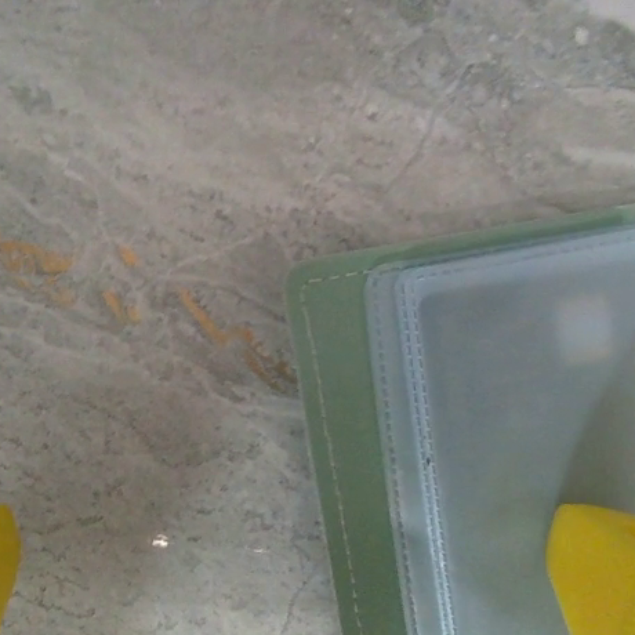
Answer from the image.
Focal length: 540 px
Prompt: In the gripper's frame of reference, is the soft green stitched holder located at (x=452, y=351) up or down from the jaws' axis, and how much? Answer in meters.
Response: The up/down move of the end effector in its own frame that lines it up with the soft green stitched holder located at (x=452, y=351) is 0.028 meters up.

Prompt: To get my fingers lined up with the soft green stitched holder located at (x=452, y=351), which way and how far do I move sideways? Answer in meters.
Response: The off-center distance of the soft green stitched holder located at (x=452, y=351) from the gripper centerline is 0.030 meters to the right.

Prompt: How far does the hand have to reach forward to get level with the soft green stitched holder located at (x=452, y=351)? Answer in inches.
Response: The fingertips would come level with the soft green stitched holder located at (x=452, y=351) after a forward move of 0.6 inches.

